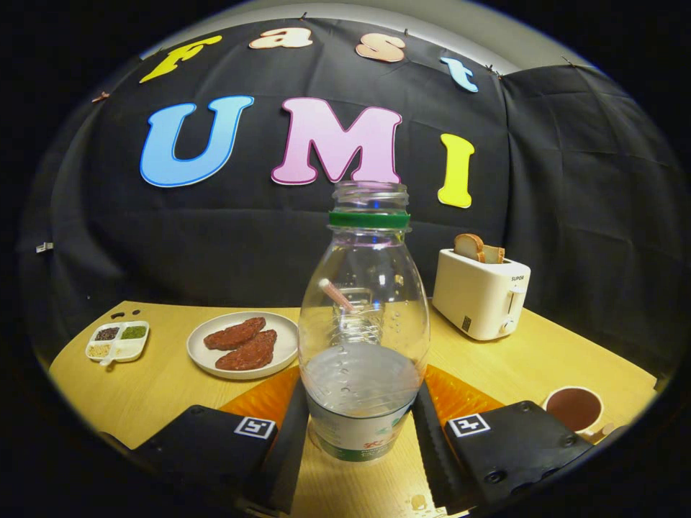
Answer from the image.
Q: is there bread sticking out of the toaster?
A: Yes, slices of bread are poking out of the top.
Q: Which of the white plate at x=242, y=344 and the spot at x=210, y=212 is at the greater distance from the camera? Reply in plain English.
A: The spot at x=210, y=212 sits farther back.
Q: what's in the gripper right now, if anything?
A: It's got a clear plastic bottle with a green ring at the neck between its fingers.
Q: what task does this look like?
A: It looks like the gripper is grasping or handling an item on a table set with food, though the end goal isn't clear.
